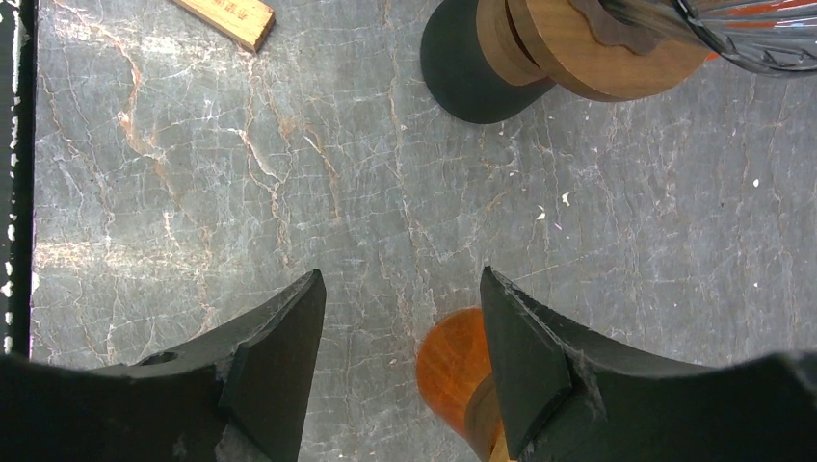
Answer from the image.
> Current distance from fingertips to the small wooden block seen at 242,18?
Estimated at 19.2 centimetres.
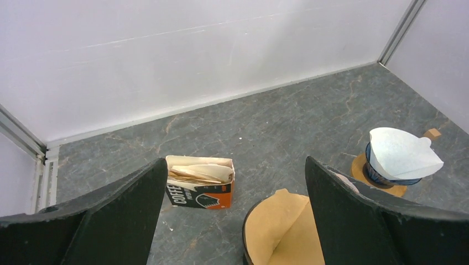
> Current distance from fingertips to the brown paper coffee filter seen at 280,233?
Estimated at 25.6 centimetres.
